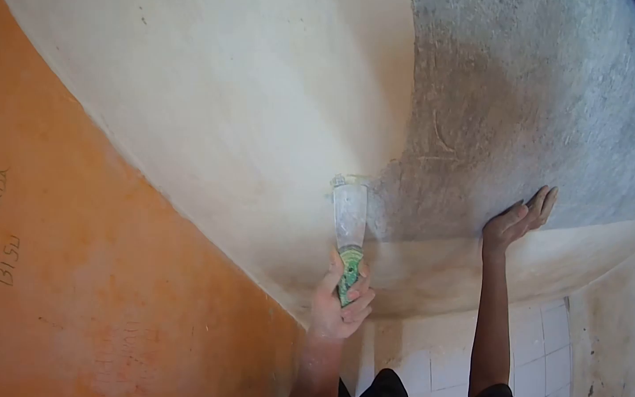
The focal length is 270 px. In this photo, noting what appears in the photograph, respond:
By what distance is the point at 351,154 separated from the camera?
28.2 centimetres

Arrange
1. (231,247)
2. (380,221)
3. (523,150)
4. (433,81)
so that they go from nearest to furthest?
(433,81), (523,150), (380,221), (231,247)

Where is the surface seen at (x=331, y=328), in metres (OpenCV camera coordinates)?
(0.022, 0.170, 0.331)

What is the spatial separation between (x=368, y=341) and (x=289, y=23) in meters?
1.551

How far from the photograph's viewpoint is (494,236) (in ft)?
1.278

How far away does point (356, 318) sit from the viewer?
1.103ft

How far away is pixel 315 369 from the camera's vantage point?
34.1cm

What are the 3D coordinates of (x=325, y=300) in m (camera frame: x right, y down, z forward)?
(0.012, 0.127, 0.324)

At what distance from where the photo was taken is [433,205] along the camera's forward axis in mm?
364

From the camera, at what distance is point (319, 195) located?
1.143 feet

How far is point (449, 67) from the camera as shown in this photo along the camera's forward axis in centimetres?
18.7

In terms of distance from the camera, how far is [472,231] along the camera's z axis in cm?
43.2

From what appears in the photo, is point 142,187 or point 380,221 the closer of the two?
point 142,187

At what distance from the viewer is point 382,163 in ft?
0.966

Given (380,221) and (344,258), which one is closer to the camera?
(344,258)

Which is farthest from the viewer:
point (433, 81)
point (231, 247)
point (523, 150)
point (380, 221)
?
point (231, 247)

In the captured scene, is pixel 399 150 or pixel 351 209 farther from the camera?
pixel 351 209

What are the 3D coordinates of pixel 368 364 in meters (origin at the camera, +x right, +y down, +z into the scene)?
(0.304, 0.886, 1.268)

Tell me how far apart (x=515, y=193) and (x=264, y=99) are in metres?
0.365

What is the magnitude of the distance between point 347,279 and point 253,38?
285 mm

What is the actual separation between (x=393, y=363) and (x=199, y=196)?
4.829ft

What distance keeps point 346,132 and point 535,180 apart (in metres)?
0.296

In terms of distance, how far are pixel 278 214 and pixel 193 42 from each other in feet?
0.877
